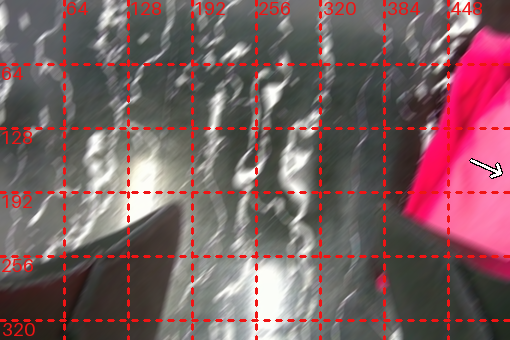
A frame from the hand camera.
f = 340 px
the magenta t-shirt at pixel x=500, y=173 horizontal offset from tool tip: 16.1 cm to the right.
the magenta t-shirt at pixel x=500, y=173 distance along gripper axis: 7.0 cm.
